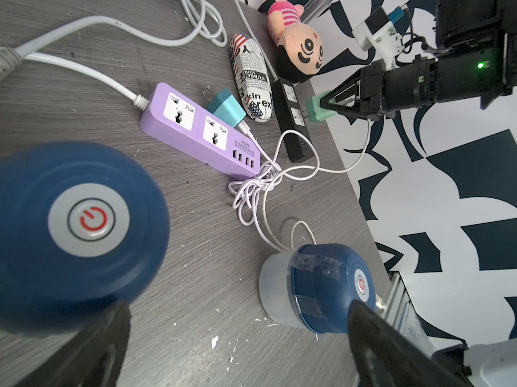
At a constant speed, which of the red power button seen at (94,208) or the purple power strip would the camera reach later if heading straight for it?
the purple power strip
Is `depth(the red power button seen at (94,208)) - depth(the purple power strip)` positive or negative?
negative
Were the purple power strip dragged directly away from the gripper, would it drift left or right in this view?
left
A puck slides from the purple power strip horizontally toward the right border of the image. Will it go over the image's central vertical line?
yes
If the image were flipped top to bottom before planning, on which side, left or right, would the red power button seen at (94,208) appear?
left
